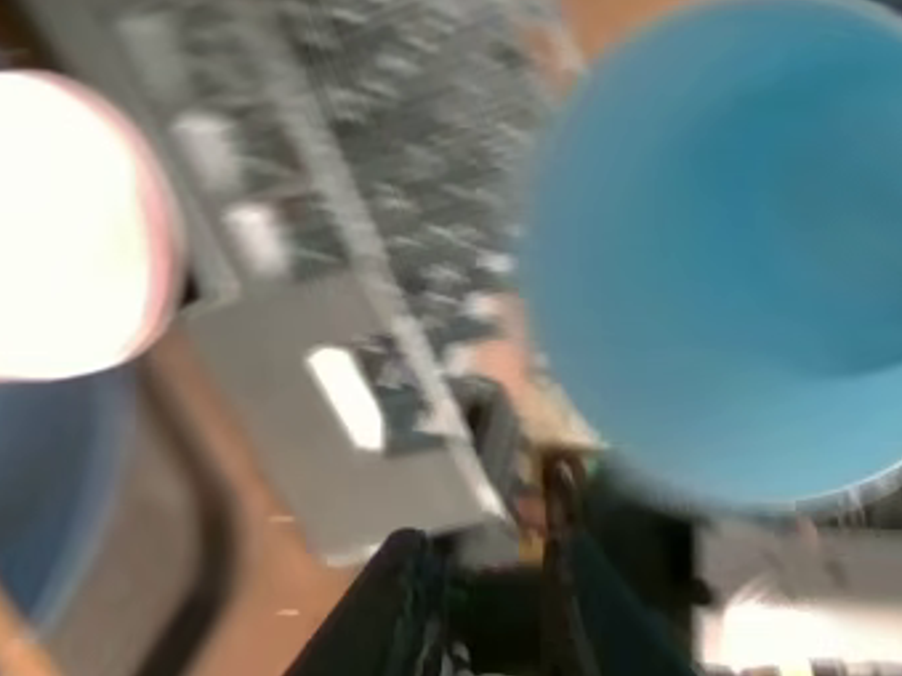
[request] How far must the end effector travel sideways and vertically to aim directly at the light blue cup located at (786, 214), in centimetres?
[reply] I'd say 6.1 cm to the right and 0.6 cm up.
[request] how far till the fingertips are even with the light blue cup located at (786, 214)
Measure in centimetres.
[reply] 8.9 cm from the fingertips.
